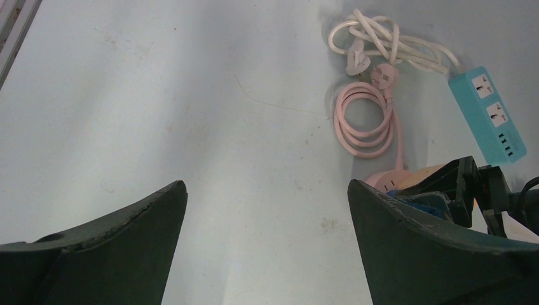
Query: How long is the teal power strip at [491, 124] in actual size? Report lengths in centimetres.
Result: 15.4 centimetres
